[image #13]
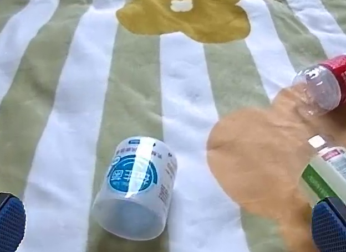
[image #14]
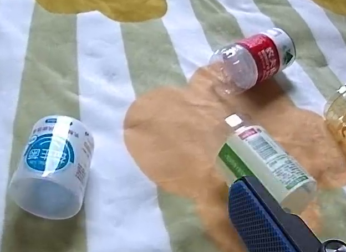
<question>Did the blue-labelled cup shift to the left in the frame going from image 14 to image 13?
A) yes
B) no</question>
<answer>B</answer>
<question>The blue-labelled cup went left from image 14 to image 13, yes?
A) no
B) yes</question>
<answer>A</answer>
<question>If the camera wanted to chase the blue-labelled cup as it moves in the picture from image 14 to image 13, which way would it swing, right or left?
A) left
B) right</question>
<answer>B</answer>
